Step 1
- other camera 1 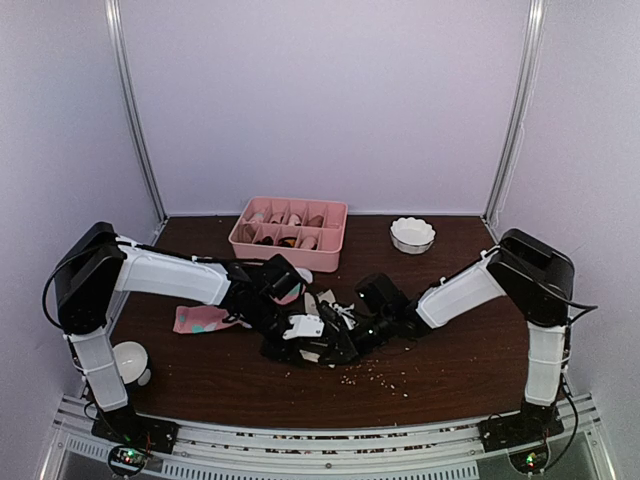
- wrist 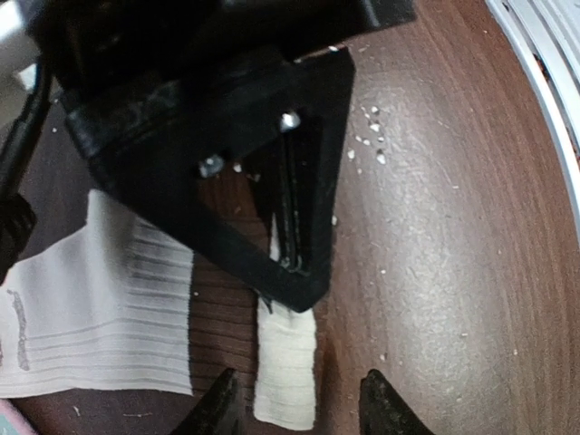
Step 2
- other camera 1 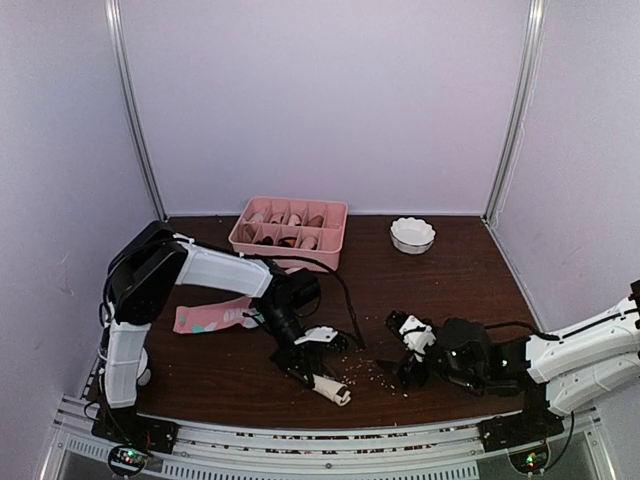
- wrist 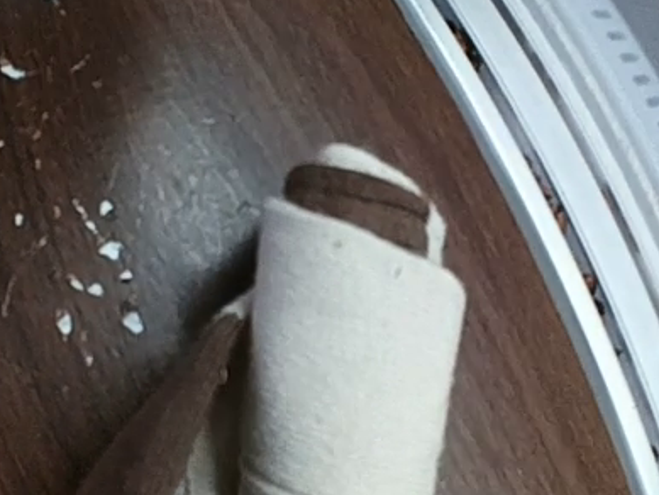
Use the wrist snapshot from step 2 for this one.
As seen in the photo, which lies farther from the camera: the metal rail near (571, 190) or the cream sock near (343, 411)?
The metal rail

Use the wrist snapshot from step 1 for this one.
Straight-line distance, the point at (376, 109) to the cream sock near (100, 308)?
Approximately 15.7 cm

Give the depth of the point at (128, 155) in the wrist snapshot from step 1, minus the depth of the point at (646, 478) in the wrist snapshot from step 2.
-10.3 cm

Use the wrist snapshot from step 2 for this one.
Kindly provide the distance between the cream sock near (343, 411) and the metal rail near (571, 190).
Approximately 12.3 cm

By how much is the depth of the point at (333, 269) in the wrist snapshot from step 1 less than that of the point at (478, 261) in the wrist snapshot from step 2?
2.3 cm

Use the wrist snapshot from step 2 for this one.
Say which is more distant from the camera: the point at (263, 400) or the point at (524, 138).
The point at (524, 138)

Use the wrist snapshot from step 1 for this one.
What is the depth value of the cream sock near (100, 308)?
Approximately 12.0 cm

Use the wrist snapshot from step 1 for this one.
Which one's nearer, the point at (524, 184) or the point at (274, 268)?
The point at (274, 268)

